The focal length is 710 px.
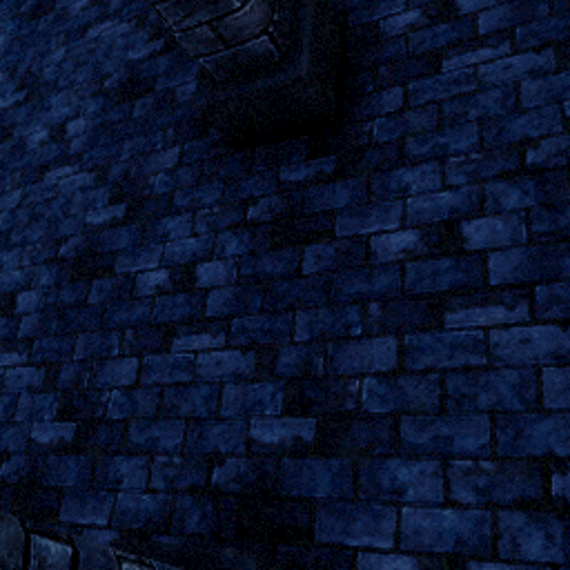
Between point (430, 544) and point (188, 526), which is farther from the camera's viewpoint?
point (188, 526)

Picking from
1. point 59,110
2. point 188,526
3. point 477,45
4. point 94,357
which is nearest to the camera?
point 188,526

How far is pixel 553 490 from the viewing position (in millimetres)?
2828

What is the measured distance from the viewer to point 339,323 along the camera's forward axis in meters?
3.54

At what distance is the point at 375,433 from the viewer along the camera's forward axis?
3.22m

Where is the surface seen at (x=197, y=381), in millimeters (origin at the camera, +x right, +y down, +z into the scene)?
(-486, 509, 3771)

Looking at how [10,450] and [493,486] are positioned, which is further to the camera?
[10,450]

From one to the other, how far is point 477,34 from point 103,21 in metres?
3.34

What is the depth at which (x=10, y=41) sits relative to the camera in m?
6.54

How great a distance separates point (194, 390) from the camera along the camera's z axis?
3.75m

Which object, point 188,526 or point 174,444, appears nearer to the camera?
point 188,526

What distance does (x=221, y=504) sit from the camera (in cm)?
340

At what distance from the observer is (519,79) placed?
370cm

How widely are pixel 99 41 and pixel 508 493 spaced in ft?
15.4

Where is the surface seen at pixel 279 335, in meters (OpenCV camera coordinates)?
(-0.05, 0.25, 3.67)

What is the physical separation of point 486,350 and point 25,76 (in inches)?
190

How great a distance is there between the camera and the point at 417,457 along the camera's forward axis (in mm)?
3099

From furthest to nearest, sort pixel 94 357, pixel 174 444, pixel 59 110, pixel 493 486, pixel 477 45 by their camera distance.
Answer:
pixel 59 110
pixel 94 357
pixel 477 45
pixel 174 444
pixel 493 486

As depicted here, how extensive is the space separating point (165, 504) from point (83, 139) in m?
2.94

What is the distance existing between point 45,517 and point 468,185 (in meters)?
2.82

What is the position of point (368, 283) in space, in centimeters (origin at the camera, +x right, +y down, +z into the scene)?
(39, -1, 357)

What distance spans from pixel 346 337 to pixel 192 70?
2.51 m

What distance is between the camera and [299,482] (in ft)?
10.8
